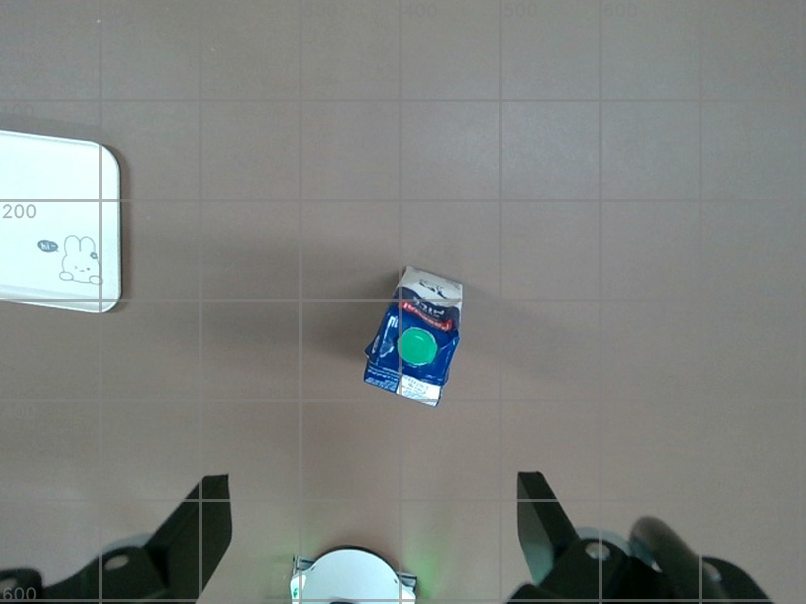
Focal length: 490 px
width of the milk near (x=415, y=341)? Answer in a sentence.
The real-world width of the milk near (x=415, y=341) is close to 2.7 in.

